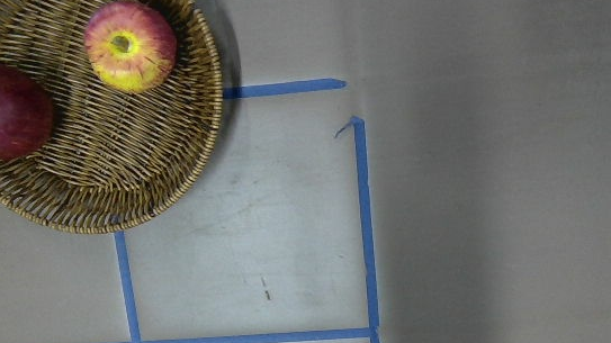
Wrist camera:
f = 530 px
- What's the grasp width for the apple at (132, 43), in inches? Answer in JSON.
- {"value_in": 2.6}
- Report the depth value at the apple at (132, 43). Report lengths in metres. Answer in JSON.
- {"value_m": 0.401}
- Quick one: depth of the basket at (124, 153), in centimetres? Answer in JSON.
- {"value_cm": 46.7}
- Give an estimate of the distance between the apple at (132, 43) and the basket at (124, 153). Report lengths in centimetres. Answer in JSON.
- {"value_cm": 10.7}
